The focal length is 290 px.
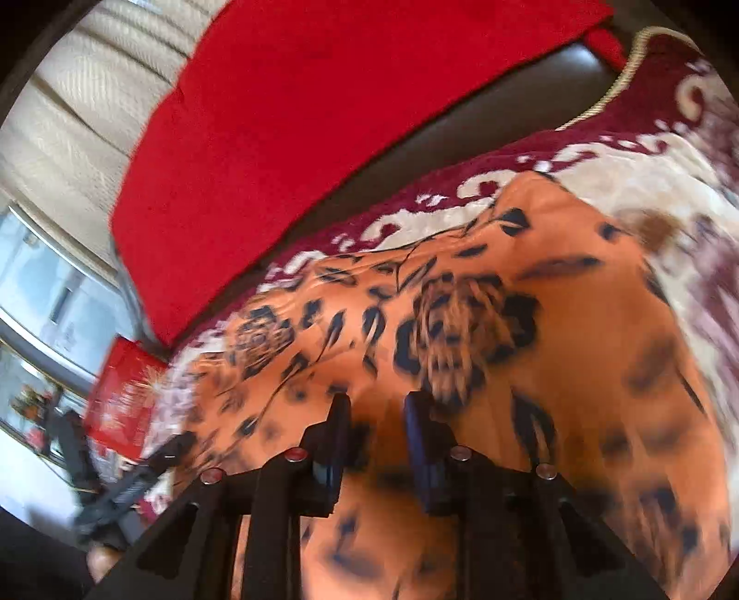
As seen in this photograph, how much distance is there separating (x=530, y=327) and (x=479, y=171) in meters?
0.179

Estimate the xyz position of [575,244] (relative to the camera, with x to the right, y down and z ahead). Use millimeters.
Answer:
(93, -37, 107)

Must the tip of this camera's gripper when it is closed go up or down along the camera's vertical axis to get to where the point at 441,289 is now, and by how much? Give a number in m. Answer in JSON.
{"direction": "up", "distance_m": 0.053}

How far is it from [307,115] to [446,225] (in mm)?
266

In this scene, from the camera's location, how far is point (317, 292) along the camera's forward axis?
208mm

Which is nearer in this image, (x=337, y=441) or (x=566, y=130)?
(x=337, y=441)

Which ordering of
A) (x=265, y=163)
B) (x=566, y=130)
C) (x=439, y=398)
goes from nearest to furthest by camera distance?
(x=439, y=398)
(x=566, y=130)
(x=265, y=163)

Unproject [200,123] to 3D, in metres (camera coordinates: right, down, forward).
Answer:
(-0.316, -0.360, 0.352)

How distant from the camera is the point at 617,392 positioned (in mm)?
69

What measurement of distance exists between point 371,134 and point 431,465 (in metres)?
0.340

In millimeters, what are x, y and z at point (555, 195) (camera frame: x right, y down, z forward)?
(104, -74, 131)

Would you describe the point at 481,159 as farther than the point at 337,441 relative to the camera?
Yes

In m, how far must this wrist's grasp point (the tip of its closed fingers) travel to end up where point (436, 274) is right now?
0.072

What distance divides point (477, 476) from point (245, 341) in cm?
23.7

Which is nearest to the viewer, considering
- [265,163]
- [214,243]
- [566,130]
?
[566,130]

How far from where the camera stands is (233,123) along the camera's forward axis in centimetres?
33.5

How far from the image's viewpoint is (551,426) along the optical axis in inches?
3.14

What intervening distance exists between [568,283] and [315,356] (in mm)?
145

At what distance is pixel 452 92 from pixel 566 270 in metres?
0.265

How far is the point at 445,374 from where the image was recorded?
0.376 ft

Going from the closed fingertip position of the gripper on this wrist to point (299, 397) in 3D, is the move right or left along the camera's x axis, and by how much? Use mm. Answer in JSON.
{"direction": "left", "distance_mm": 44}

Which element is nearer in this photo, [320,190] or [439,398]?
[439,398]

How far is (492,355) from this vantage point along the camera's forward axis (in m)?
0.105

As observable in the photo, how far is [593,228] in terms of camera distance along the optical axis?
104 millimetres

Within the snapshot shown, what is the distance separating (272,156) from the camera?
0.343 meters

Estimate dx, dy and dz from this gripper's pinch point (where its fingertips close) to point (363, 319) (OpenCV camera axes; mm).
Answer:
(-8, -39, 37)

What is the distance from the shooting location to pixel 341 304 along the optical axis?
0.185 m
